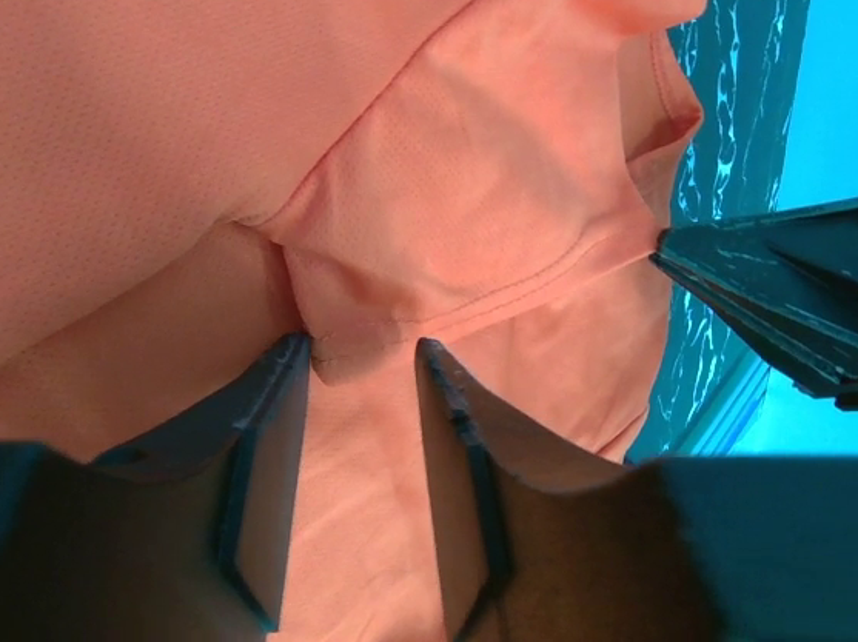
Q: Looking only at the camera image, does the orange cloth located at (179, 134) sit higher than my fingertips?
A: yes
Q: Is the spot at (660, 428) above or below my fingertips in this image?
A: below
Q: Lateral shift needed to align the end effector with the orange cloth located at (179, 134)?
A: 3.2 centimeters to the left
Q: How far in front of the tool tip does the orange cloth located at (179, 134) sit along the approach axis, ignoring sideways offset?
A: 0.7 centimeters
